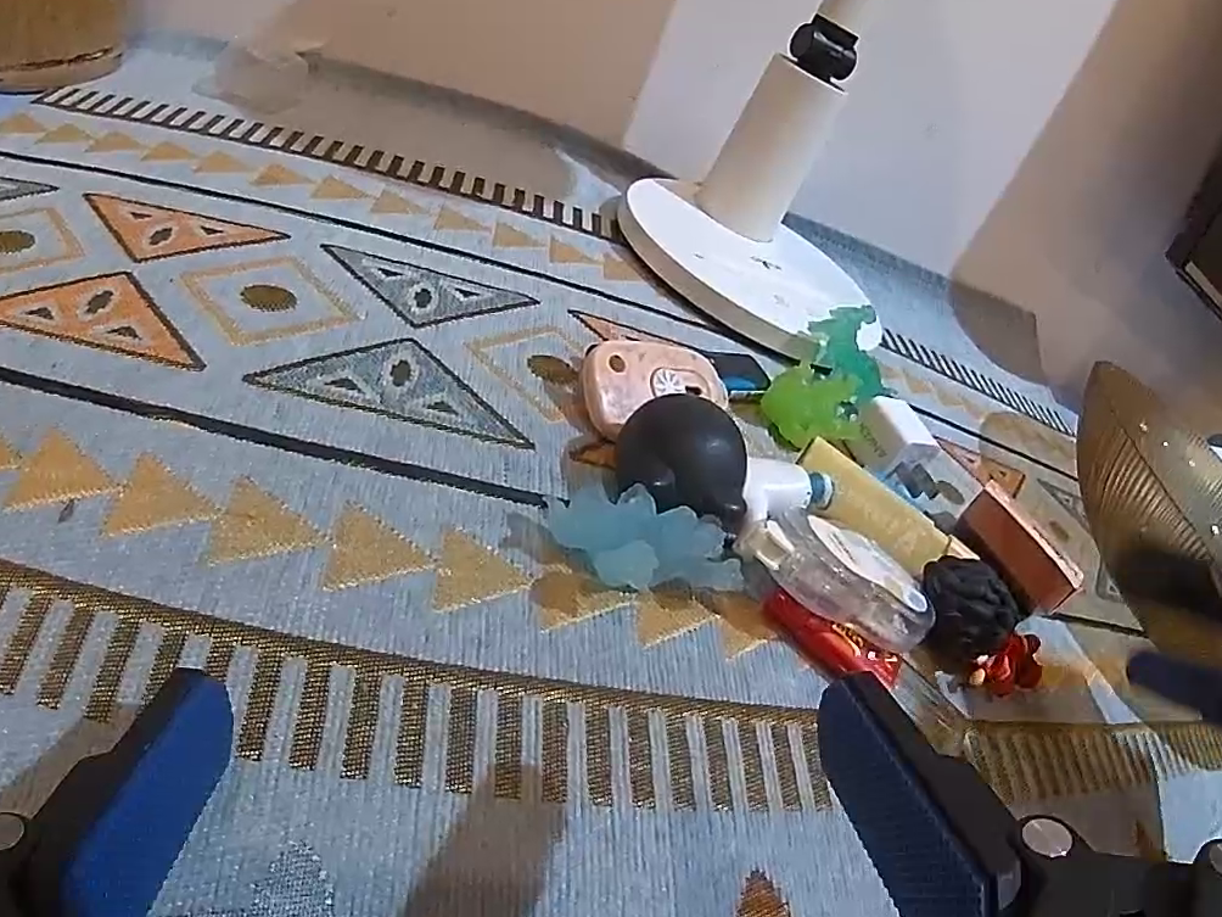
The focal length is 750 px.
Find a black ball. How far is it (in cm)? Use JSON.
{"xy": [682, 452], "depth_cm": 19.7}
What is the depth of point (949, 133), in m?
0.407
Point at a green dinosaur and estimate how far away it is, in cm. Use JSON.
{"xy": [825, 385], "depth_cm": 28.8}
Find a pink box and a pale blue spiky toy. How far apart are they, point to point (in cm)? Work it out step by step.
Pink box: at (1020, 549), depth ~ 23.3 cm
Pale blue spiky toy: at (631, 537), depth ~ 18.0 cm
Gap in the image plane ~ 16.1 cm
Depth gap = 23.3 - 18.0 = 5.3 cm
Total distance = sqrt(gap in the image plane**2 + depth gap**2) = sqrt(16.1**2 + 5.3**2) = 16.9 cm
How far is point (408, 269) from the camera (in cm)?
27.3
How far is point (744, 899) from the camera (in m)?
0.140
